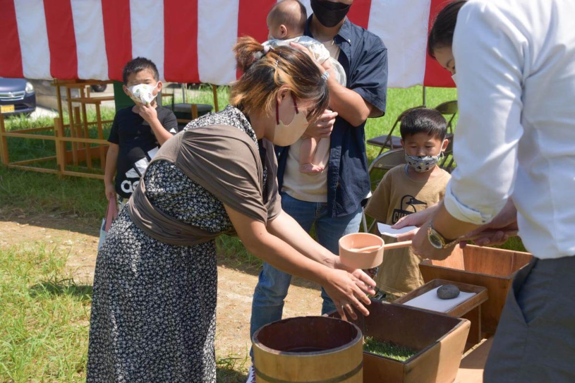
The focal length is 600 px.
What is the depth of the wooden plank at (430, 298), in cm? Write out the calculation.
Edge pixels: (395, 300), (480, 315)
True size ~ 28.7 cm
Size in pixels = sqrt((480 - 395)**2 + (315 - 300)**2) = 86 px
Depth = focal length * true size / size in pixels = 600 * 28.7 / 86 = 200.2 cm
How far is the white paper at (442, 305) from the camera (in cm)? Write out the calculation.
Edge pixels: (403, 304), (475, 293)
True size ~ 23.6 cm
Size in pixels = sqrt((475 - 403)**2 + (304 - 293)**2) = 73 px
Depth = focal length * true size / size in pixels = 600 * 23.6 / 73 = 194.0 cm
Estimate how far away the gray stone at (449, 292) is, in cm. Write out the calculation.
Edge pixels: (436, 293), (460, 290)
True size ~ 7.7 cm
Size in pixels = sqrt((460 - 436)**2 + (293 - 290)**2) = 24 px
Depth = focal length * true size / size in pixels = 600 * 7.7 / 24 = 192.5 cm
